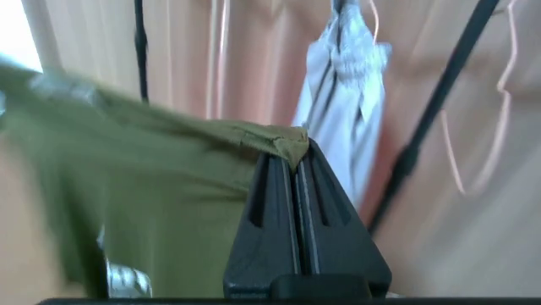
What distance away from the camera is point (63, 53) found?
3.601ft

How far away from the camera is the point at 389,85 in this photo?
647mm

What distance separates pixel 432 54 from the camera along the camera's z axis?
1.883ft

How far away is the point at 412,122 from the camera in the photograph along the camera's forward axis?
25.45 inches

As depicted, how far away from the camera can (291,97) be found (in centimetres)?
78.2
